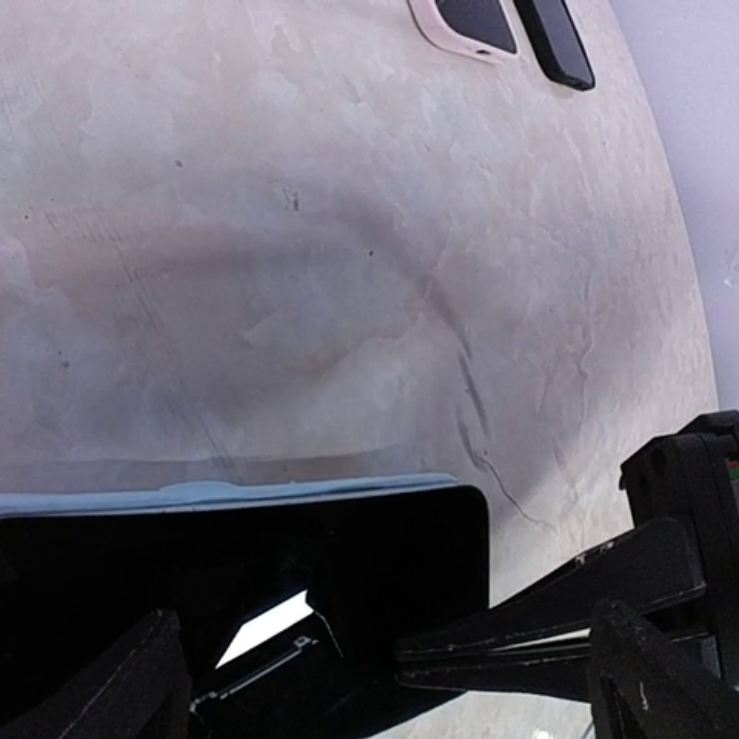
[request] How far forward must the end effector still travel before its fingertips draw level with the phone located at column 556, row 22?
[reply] about 314 millimeters
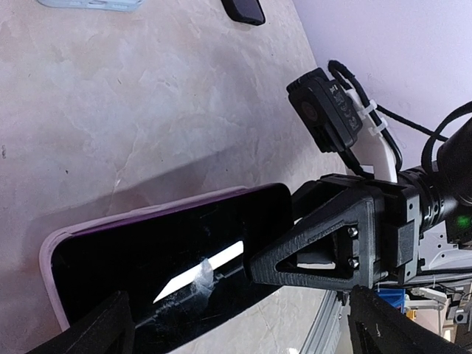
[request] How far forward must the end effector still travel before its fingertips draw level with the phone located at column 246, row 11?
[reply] about 239 millimeters
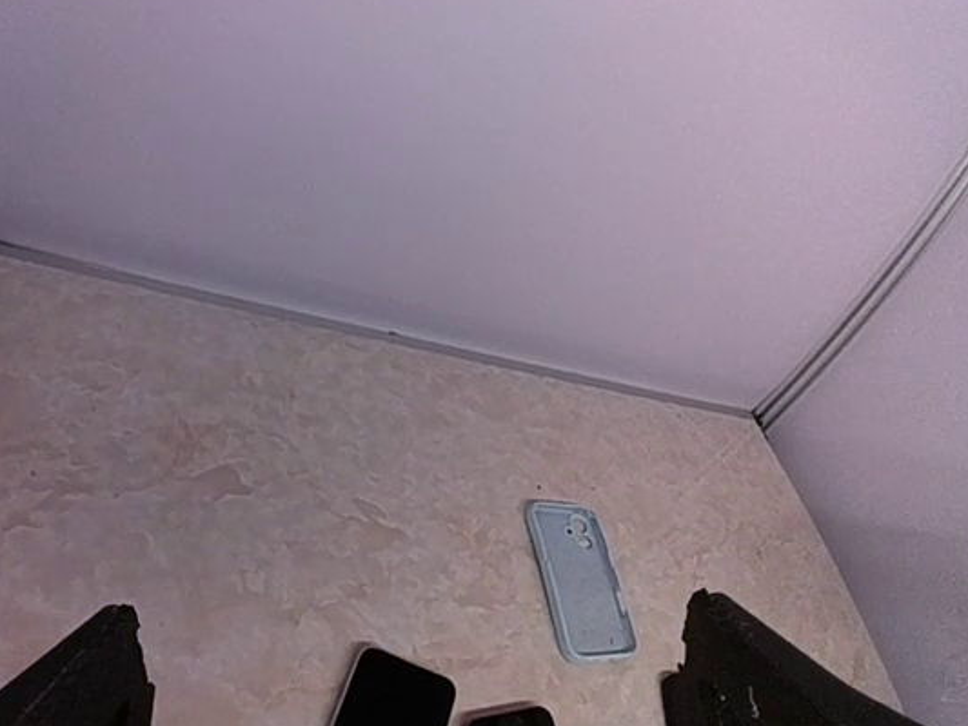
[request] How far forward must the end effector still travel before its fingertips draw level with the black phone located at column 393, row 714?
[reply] about 143 millimeters
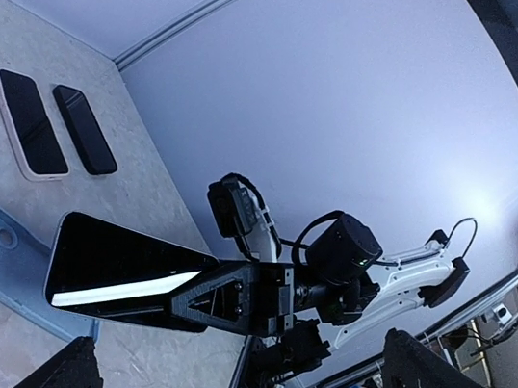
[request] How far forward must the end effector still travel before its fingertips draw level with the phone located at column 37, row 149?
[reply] about 254 millimeters
